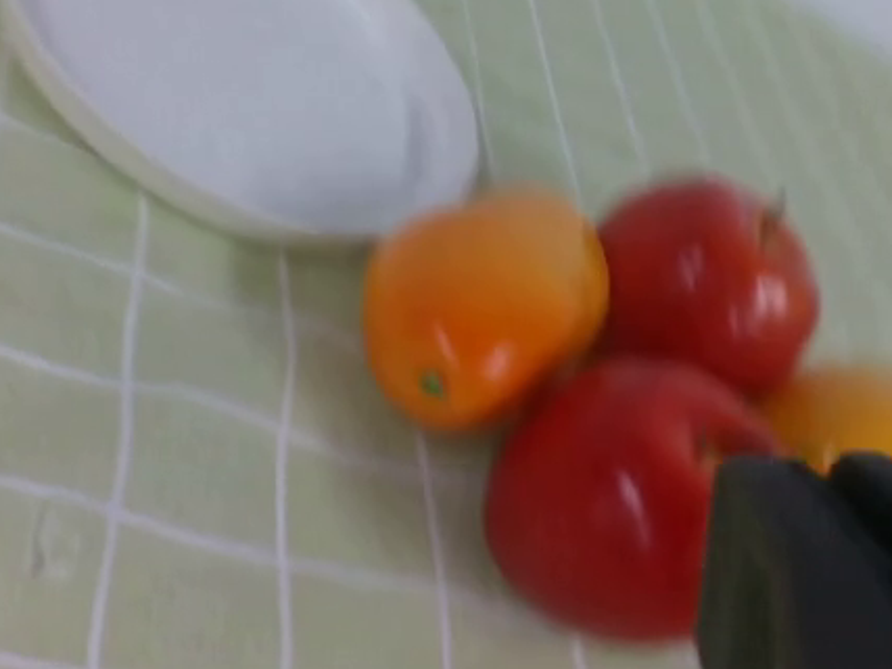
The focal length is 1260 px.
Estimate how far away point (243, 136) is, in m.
0.403
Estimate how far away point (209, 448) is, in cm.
32.1
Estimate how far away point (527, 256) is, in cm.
35.1
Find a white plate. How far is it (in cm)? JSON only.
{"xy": [224, 44], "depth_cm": 42.9}
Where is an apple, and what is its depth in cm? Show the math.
Location: (600, 483)
Edges: (559, 619), (678, 365)
Span in the image = sqrt((678 - 559)**2 + (619 - 365)**2) = 280 px
Physical span ~ 7.5 cm
Distance = focal length * physical span / span in the image = 1260 * 7.5 / 280 = 33.8 cm
